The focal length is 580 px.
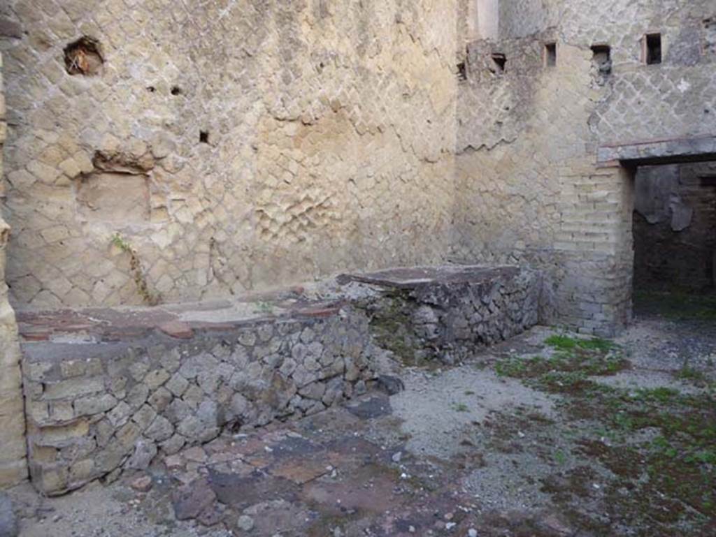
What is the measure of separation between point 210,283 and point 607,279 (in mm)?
4270

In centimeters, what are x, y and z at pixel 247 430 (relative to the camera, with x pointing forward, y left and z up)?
(342, 65, -95)

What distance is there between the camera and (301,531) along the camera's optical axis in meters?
2.53

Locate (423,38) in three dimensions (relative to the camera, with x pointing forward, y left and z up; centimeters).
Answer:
(660, -74, 261)

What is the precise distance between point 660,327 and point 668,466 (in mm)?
4109

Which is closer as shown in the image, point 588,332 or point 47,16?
point 47,16

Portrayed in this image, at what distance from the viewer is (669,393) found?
4.52 metres

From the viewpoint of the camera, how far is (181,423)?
312 cm

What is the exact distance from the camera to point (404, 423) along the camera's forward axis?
376cm

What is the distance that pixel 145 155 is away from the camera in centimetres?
385

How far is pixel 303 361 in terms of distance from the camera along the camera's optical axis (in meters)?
3.76

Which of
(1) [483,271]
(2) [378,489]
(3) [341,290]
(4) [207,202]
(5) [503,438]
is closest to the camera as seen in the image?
(2) [378,489]

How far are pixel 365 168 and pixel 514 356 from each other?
7.66ft

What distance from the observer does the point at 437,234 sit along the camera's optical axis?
7.12m

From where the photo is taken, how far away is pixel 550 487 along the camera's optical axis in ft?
9.75

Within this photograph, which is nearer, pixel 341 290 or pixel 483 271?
pixel 341 290

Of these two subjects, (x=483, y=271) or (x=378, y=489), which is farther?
(x=483, y=271)

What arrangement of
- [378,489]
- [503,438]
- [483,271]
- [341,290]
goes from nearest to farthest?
[378,489] → [503,438] → [341,290] → [483,271]

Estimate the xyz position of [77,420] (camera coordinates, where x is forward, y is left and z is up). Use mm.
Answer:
(2689, 1293, -704)

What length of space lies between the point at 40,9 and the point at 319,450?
2.98m

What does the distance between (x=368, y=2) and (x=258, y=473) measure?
15.0ft

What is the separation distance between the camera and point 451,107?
7.23m

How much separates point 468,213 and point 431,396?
11.5ft
